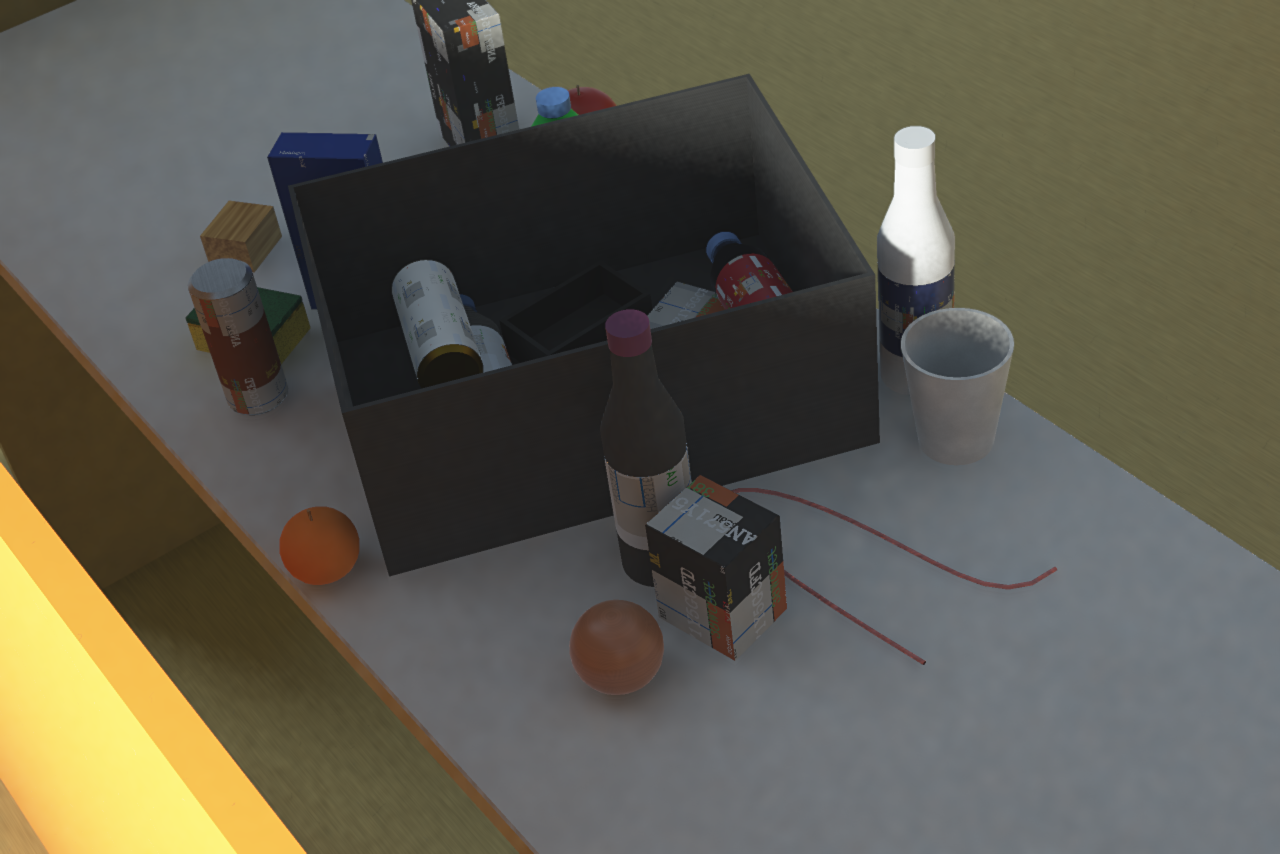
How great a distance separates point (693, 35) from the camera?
3.568 meters

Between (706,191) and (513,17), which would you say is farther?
(513,17)

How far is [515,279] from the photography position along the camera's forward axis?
1.653 meters

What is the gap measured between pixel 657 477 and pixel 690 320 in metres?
0.120

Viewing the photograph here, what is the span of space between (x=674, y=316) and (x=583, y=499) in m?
0.220

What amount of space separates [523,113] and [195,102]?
0.364 metres

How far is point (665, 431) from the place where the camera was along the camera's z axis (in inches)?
51.15

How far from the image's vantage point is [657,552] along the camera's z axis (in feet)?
4.314

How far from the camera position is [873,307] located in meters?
1.387

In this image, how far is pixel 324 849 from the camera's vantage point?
7.434 feet

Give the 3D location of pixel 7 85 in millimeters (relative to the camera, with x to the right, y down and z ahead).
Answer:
(-694, -375, 2045)

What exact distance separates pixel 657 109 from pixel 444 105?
12.37 inches

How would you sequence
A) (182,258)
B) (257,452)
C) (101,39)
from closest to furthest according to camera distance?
(257,452), (182,258), (101,39)

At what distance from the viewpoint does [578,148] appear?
1583 millimetres

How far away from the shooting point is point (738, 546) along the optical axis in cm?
127.8

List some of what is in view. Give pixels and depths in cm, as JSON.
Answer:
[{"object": "block", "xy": [242, 233], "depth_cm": 172.6}]

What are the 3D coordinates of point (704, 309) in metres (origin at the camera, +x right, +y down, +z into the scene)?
(0.055, -0.100, 1.581)

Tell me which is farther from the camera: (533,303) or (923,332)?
(533,303)
